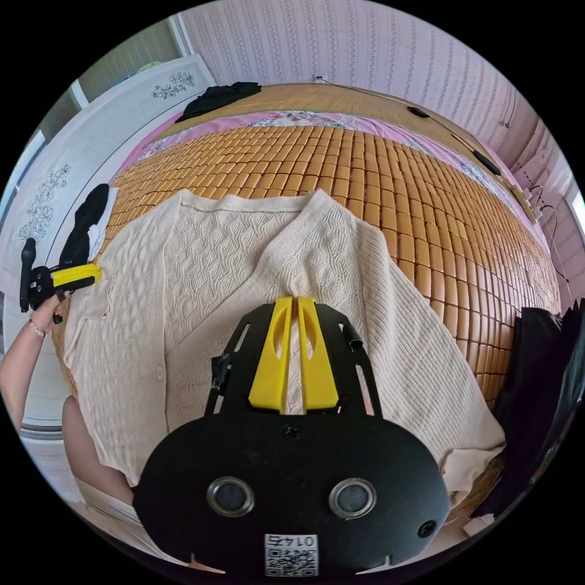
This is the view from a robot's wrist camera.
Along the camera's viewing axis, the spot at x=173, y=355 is 157 millimetres out.
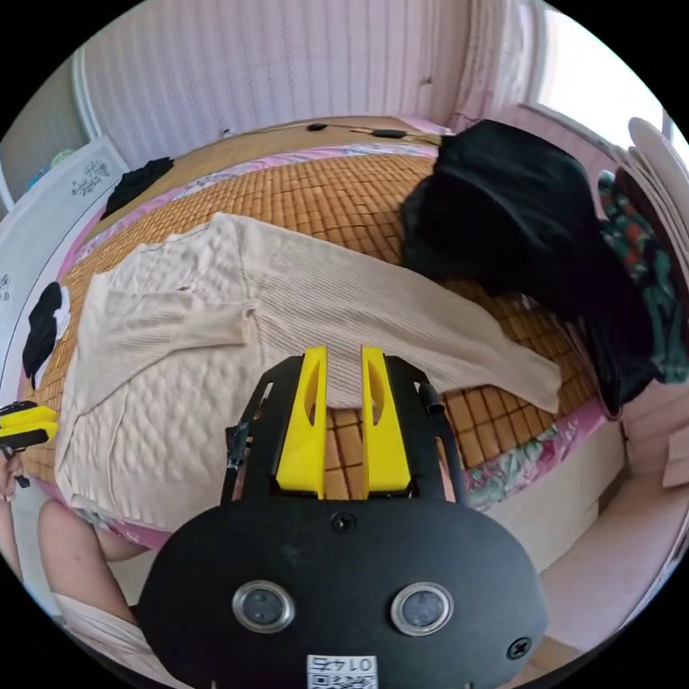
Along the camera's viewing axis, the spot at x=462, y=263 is 276 millimetres out.
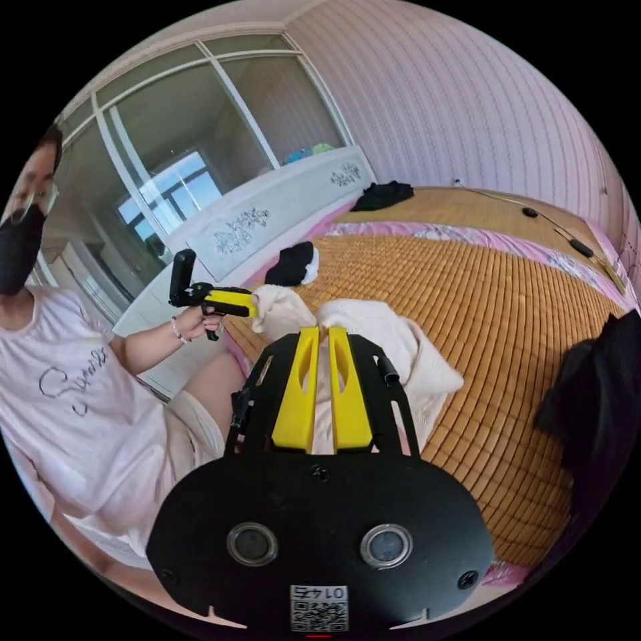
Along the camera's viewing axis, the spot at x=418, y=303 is 477 millimetres out.
